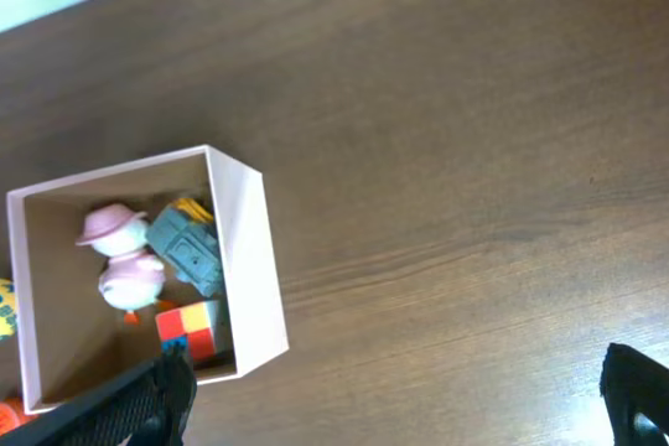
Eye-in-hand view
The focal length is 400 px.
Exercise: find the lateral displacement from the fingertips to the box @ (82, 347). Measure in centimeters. Left by 29.3 cm.
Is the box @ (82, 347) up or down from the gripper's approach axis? Down.
